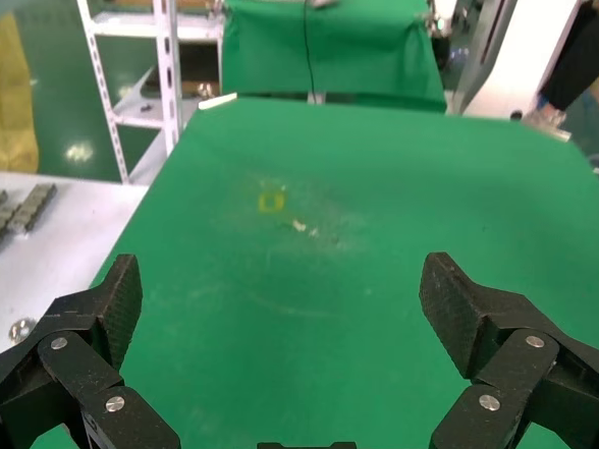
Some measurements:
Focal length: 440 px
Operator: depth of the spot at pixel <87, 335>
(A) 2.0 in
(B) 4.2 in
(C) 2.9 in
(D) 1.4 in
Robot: B
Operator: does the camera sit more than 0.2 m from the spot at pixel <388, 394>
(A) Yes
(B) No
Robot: A
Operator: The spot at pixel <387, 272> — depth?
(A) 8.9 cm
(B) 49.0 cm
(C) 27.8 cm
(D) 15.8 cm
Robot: B
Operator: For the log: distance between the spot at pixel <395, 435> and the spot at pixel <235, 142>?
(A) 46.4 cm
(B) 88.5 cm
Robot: A
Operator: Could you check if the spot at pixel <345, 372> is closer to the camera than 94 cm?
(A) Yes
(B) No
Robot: A
